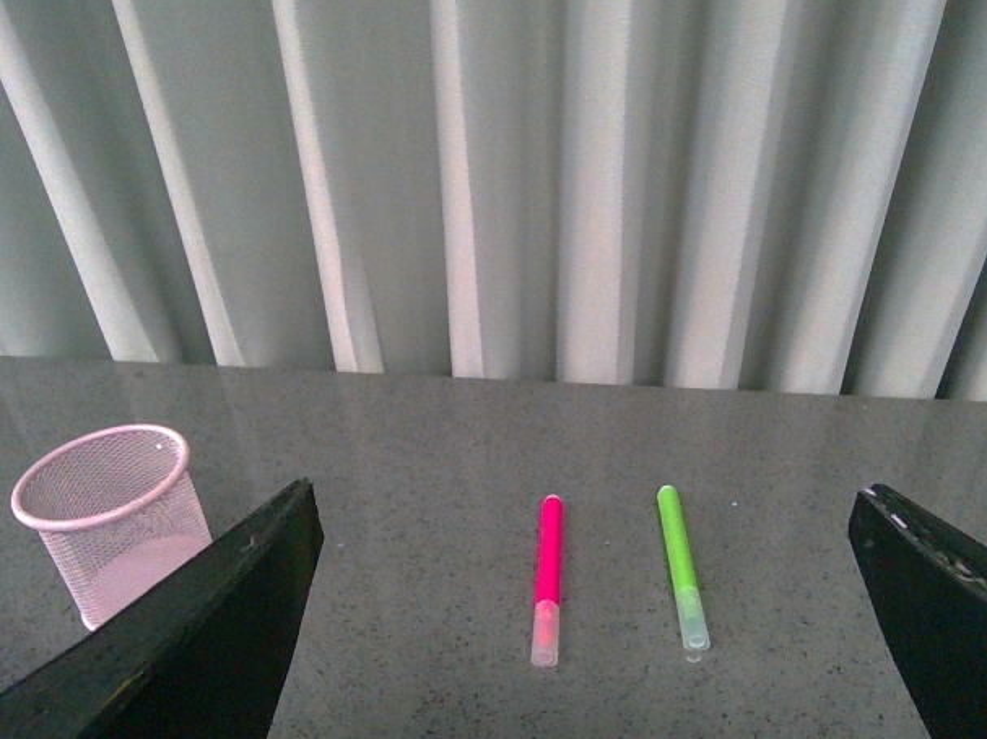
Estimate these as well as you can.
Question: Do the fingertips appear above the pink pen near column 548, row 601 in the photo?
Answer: yes

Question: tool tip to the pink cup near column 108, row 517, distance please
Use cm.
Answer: 31.6 cm

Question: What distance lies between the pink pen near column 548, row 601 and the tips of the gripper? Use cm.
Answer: 33.3 cm

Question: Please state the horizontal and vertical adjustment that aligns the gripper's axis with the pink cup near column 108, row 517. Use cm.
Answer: left by 21.6 cm; down by 16.2 cm

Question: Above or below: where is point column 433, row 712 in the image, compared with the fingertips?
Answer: below

